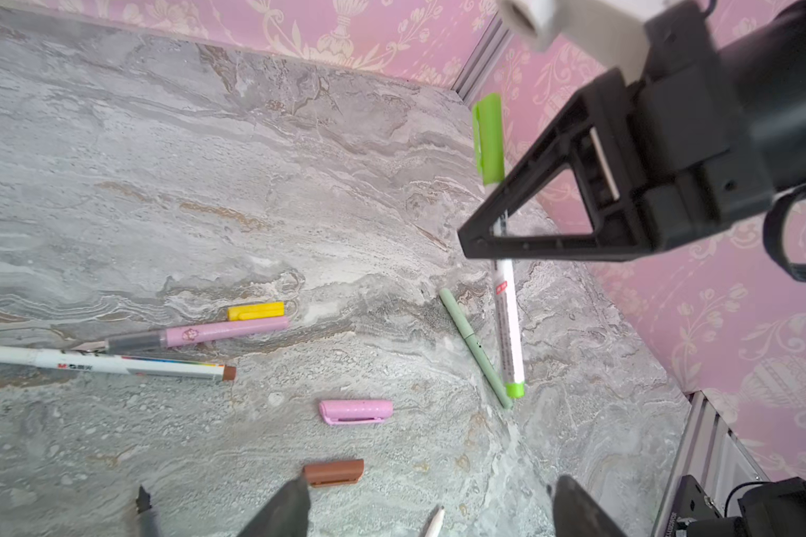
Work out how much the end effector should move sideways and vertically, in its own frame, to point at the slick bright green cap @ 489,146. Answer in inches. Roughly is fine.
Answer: It's 1 in right and 3 in up in the gripper's frame.
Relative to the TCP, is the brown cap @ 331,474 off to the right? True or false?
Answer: False
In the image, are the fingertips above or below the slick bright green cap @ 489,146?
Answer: In the image, the fingertips are below the slick bright green cap @ 489,146.
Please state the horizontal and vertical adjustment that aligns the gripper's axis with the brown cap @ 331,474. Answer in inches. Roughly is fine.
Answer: The in-plane displacement from the gripper axis to the brown cap @ 331,474 amounts to 3 in left and 5 in down.
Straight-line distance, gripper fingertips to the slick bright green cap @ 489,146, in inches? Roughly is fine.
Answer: About 6 in straight-line.
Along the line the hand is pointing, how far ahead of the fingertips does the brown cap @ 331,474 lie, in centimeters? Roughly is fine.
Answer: 11 cm or so.
